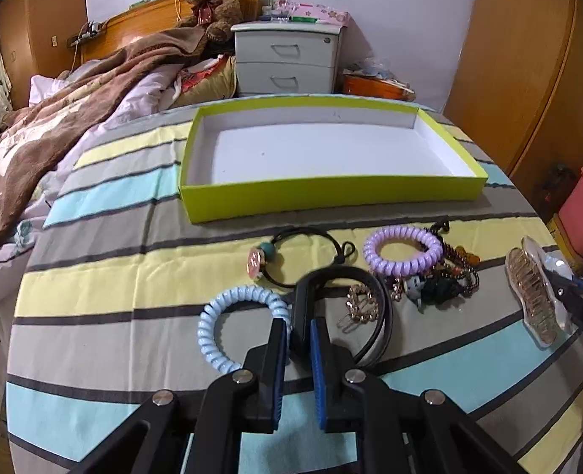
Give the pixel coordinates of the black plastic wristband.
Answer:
(345, 301)

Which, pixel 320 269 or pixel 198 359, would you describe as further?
pixel 320 269

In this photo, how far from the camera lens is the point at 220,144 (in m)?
0.252

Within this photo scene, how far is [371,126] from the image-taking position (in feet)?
0.973

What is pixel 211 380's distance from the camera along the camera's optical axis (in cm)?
11.7

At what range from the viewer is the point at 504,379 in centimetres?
11.1

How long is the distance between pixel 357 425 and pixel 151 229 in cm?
18.5

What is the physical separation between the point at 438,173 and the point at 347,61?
47.85 inches

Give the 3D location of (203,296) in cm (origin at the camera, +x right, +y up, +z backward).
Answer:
(-5.3, -3.5, -14.8)

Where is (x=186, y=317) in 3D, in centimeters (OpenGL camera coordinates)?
(-6.2, -4.6, -13.8)

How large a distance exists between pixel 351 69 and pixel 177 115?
112.1 cm

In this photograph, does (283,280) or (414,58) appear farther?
(414,58)

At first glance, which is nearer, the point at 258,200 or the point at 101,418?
the point at 101,418

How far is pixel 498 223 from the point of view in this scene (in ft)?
0.670

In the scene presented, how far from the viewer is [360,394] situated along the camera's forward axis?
2.58 inches

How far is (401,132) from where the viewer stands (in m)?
0.296

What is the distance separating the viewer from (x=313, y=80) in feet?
2.844

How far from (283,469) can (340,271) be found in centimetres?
11.9
